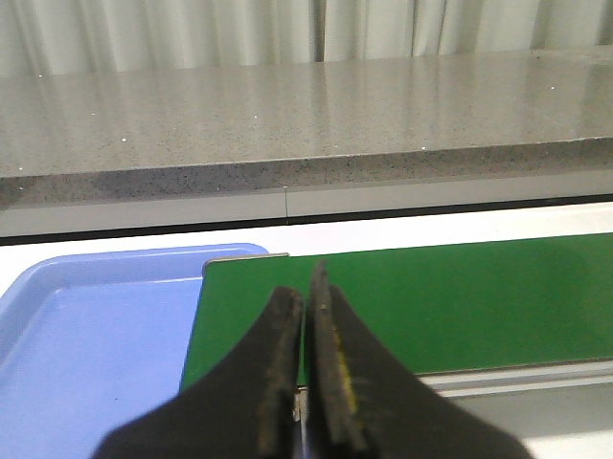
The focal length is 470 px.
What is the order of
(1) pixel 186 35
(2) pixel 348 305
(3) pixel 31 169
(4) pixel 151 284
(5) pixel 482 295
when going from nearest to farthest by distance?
1. (2) pixel 348 305
2. (5) pixel 482 295
3. (4) pixel 151 284
4. (3) pixel 31 169
5. (1) pixel 186 35

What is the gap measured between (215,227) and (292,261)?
0.230m

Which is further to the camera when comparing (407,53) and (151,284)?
(407,53)

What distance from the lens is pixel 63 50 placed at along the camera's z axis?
3.568 feet

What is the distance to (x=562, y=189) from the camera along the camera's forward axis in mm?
633

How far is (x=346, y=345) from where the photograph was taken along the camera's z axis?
81 mm

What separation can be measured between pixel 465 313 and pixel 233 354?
313mm

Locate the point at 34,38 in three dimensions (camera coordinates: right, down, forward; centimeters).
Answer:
(-62.6, -39.0, 108.8)

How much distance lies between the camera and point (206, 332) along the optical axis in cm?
35.4

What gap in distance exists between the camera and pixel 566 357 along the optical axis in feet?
1.027

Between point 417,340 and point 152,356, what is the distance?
0.236 meters

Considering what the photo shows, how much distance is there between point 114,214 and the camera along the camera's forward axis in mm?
609

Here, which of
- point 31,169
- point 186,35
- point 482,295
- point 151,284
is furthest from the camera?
point 186,35

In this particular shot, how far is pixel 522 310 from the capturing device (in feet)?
1.170

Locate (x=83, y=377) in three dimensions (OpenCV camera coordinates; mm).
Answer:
(-190, 144, 403)

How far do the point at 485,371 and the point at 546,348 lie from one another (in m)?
0.048

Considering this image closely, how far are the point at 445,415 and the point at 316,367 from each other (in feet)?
0.097

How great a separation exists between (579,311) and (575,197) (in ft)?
1.153

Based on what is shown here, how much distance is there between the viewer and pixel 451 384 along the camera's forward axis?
310mm

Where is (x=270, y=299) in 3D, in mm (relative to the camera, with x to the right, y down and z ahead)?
(-8, 20, 101)

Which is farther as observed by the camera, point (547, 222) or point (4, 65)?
point (4, 65)

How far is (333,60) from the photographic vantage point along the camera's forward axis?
1111mm

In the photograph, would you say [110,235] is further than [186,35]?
No
